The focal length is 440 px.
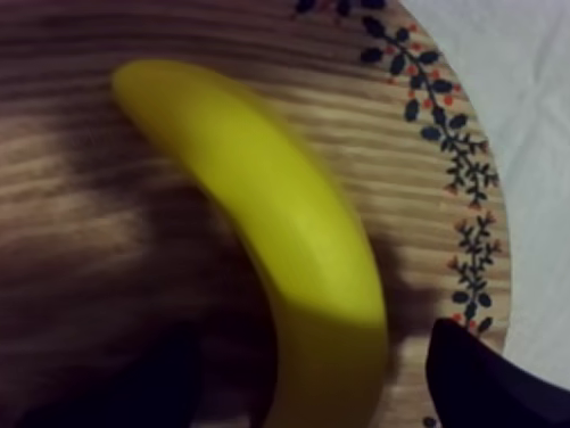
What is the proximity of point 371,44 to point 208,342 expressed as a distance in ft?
0.375

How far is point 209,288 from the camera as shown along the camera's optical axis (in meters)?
0.140

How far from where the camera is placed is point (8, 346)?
12.5 centimetres

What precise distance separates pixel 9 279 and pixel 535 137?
0.718 feet

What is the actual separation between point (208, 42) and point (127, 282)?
0.080 metres

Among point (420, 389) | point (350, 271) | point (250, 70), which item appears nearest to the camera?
point (350, 271)

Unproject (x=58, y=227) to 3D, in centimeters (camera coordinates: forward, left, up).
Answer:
(12.6, 7.2, -0.4)

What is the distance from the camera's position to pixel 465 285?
15.9 cm

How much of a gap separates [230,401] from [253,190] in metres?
0.081

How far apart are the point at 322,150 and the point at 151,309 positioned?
0.248 ft

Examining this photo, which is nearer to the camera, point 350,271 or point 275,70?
point 350,271

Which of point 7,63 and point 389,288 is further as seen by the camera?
point 389,288

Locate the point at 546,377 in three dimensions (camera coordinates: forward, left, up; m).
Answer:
(0.194, -0.140, -0.088)

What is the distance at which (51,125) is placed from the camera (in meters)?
0.122

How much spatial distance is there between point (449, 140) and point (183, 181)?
94 millimetres

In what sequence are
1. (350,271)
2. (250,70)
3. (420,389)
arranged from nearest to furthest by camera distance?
(350,271) → (250,70) → (420,389)

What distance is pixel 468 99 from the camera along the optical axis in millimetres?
150

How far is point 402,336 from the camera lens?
0.505ft

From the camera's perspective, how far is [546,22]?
173 mm

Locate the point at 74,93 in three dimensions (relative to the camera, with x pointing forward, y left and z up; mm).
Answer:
(122, 66, 37)

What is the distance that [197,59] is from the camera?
12.9 cm

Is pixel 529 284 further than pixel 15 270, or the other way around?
pixel 529 284

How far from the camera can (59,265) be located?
127 millimetres
